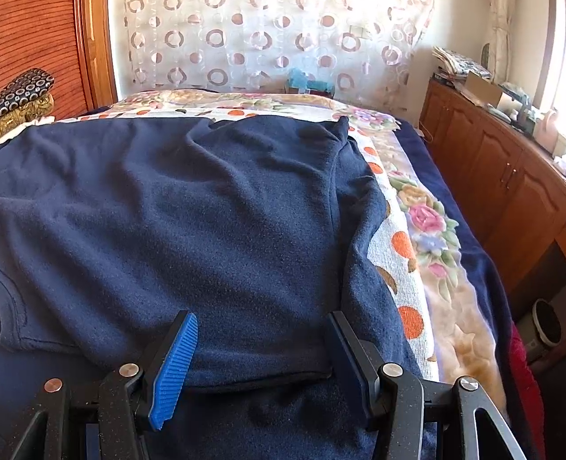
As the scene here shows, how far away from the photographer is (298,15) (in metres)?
1.46

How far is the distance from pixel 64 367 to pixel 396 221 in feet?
0.75

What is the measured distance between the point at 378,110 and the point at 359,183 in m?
1.95

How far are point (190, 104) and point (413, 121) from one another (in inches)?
63.75

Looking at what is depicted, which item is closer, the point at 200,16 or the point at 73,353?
the point at 73,353

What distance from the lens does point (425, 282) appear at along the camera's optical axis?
1.631ft

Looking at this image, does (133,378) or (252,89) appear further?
(252,89)

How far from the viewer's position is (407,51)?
148.4cm

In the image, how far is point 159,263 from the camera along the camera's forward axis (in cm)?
13.2

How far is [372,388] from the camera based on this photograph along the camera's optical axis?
0.221ft

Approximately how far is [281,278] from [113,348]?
87 mm

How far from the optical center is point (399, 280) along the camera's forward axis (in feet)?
0.51

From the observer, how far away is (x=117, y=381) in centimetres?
6.1

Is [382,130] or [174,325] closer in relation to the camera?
[174,325]

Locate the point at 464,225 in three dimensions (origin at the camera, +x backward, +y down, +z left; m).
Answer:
(-0.664, -0.021, -0.521)

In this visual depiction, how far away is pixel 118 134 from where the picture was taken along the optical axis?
0.24m

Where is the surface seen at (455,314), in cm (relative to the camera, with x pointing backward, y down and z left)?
(-44.0, 15.7, -33.8)

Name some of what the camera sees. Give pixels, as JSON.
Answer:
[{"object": "wooden cabinet", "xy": [506, 184]}, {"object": "wooden headboard", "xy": [18, 34]}, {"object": "bed", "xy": [417, 247]}]
